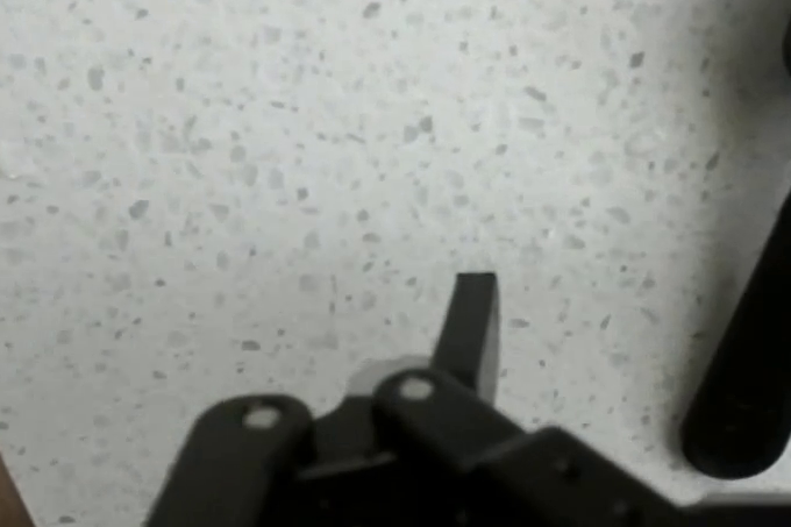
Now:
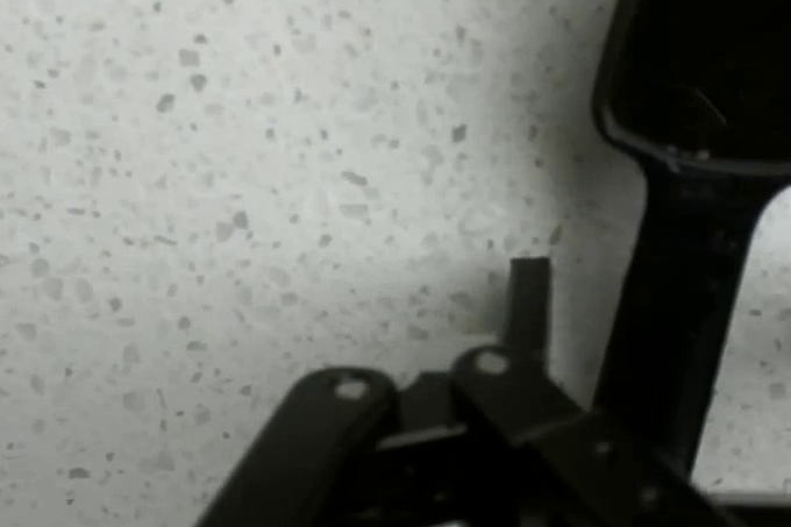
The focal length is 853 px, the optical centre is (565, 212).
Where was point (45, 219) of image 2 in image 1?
[248, 109]
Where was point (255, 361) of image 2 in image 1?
[423, 255]
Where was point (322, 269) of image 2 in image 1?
[495, 176]
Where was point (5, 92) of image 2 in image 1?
out of view
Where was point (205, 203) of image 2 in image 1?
[396, 106]
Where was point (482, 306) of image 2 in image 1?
[635, 221]
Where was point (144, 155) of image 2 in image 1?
[346, 57]
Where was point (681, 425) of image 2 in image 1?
out of view
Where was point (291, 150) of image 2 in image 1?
[481, 63]
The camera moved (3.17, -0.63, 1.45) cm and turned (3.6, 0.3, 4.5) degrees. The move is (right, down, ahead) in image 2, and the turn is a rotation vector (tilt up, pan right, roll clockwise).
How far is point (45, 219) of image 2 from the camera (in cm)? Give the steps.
Same point in image 1: (248, 109)
Lens distortion: small
Corrected for the turn = (248, 109) rotated by (-3.6, -0.3, -4.5) degrees = (239, 188)
Shift in x = 239 - 45 = 194 px
Pixels from centre = 239 - 565 = -326 px
Depth = (focal length * move right - pixels from centre * move ahead) / shift = (853 * 3.17 - (-326) * 1.45) / 194 = (2704.01 - (-472.7)) / 194 = 3176.71 / 194 = 16.4 cm
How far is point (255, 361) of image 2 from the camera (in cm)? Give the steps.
Same point in image 1: (423, 255)
Lens distortion: small
Corrected for the turn = (423, 255) rotated by (-3.6, -0.3, -4.5) degrees = (424, 320)
Shift in x = 424 - 255 = 169 px
Pixels from centre = 424 - 565 = -141 px
Depth = (focal length * move right - pixels from centre * move ahead) / shift = (853 * 3.17 - (-141) * 1.45) / 169 = (2704.01 - (-204.45)) / 169 = 2908.46 / 169 = 17.2 cm
